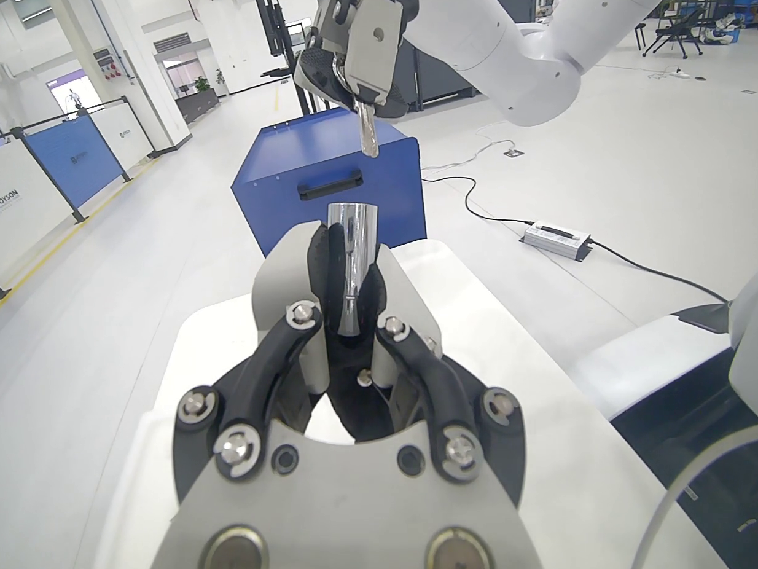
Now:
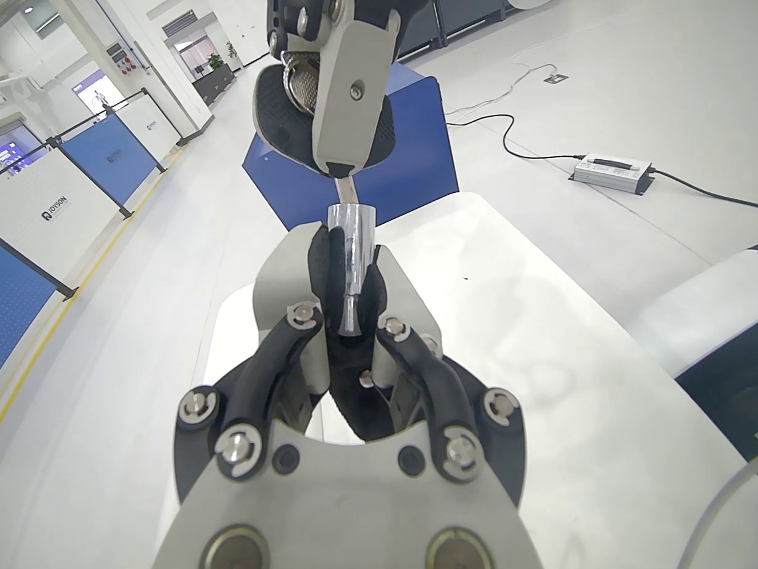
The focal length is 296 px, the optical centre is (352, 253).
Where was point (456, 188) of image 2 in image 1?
[425, 235]
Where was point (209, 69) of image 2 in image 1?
[194, 90]
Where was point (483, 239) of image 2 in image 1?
[447, 283]
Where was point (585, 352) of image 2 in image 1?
[531, 389]
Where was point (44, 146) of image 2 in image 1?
[3, 136]
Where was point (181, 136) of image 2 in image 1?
[154, 148]
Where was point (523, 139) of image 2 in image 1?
[482, 201]
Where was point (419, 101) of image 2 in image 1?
[399, 156]
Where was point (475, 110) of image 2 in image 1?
[442, 170]
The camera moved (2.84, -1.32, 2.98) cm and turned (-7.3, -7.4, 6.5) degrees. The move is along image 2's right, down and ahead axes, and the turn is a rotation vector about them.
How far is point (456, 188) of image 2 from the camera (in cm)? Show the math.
In image 1: (425, 235)
Lens distortion: small
With the camera's turn undone = (425, 235) rotated by (7.3, 7.4, -6.5) degrees = (464, 184)
Parallax in x = 464 − 456 = 8 px, too small to triangulate
Depth ≈ 68.0 cm
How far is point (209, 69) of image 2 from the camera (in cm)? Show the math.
In image 1: (194, 90)
Lens distortion: small
With the camera's turn undone = (194, 90) rotated by (7.3, 7.4, -6.5) degrees = (211, 67)
Parallax in x = 211 − 209 = 2 px, too small to triangulate
Depth ≈ 627.7 cm
